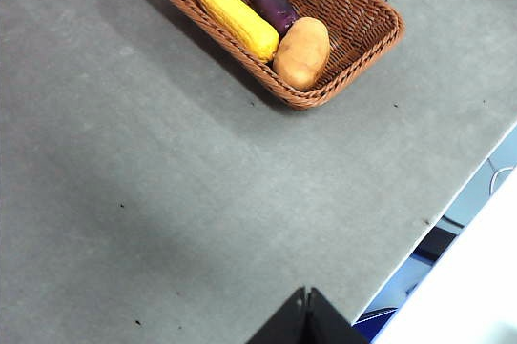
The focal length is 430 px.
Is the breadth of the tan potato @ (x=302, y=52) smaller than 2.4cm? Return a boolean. false
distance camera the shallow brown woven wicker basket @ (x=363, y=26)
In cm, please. The depth is 54.9cm.
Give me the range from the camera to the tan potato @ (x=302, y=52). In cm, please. Somewhere near 48.5cm.
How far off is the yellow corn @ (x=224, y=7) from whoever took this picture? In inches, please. Roughly 19.5in.
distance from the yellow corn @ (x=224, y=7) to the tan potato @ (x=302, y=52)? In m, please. About 0.106m.
